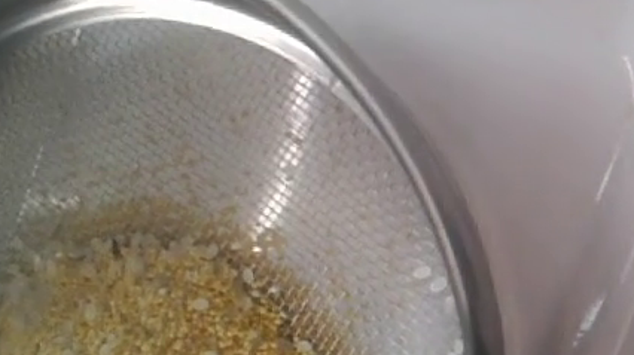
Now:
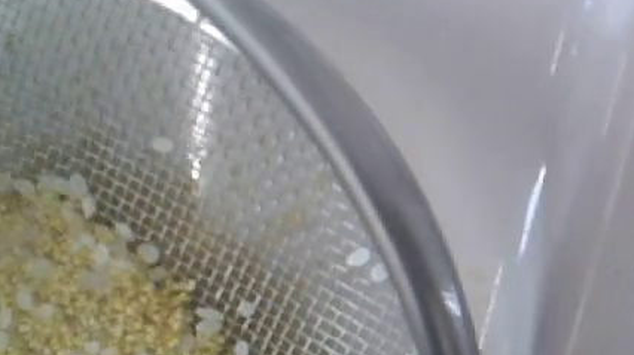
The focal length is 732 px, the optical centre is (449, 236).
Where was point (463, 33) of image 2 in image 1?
[540, 139]
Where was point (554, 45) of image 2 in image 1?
[612, 156]
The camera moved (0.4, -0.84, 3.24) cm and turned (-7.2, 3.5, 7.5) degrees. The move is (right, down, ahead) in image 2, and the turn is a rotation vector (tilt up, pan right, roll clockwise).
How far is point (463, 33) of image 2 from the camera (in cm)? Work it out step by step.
In image 1: (540, 139)
Lens distortion: small
With the camera's turn undone = (540, 139) rotated by (7.2, -3.5, -7.5) degrees = (477, 36)
Parallax in x = 477 - 463 = 14 px
Pixels from centre = 477 - 449 = 28 px
Depth = (focal length · move right - pixels from centre · move ahead) / parallax = (732 · 0.4 - 28 · 3.24) / 14 = (292.8 - 90.72) / 14 = 202.08 / 14 = 14.4 cm
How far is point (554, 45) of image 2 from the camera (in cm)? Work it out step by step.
In image 1: (612, 156)
Lens distortion: small
With the camera's turn undone = (612, 156) rotated by (7.2, -3.5, -7.5) degrees = (551, 45)
Parallax in x = 551 - 554 = -3 px, too small to triangulate
Depth ≈ 14.1 cm
